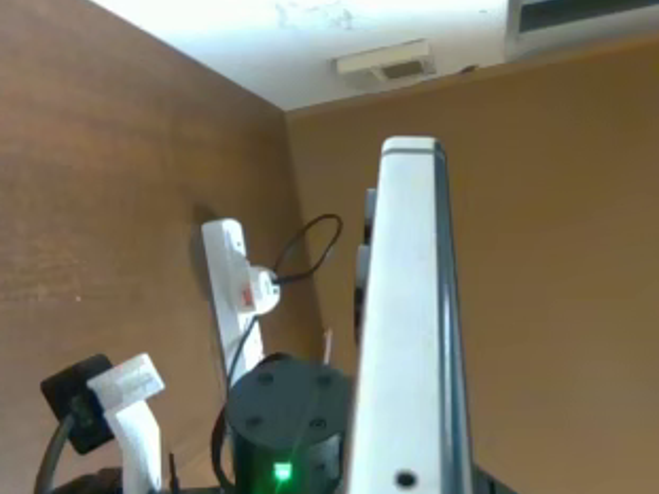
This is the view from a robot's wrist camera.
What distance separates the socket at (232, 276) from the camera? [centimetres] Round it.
Its depth is about 75 centimetres.

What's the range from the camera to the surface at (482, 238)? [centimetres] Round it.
It's 108 centimetres away.

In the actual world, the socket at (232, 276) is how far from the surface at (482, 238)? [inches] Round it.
roughly 19 inches

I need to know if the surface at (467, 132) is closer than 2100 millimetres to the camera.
yes

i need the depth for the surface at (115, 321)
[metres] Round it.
0.57 metres or so.

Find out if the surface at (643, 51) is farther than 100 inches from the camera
no

